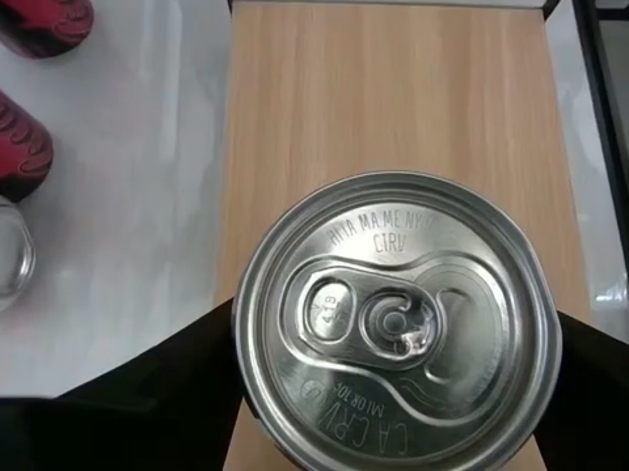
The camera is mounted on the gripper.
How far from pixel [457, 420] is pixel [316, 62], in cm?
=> 22.6 centimeters
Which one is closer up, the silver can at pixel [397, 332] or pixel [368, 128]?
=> the silver can at pixel [397, 332]
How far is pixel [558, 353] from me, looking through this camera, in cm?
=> 7.2 centimeters
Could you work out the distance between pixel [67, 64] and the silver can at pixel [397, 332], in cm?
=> 32.3 centimeters
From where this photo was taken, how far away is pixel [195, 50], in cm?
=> 30.5 centimeters
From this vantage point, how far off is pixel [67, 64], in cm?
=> 30.0 centimeters
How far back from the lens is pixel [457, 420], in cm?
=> 7.0 centimeters
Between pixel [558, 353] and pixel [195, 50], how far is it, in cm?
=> 30.6 centimeters
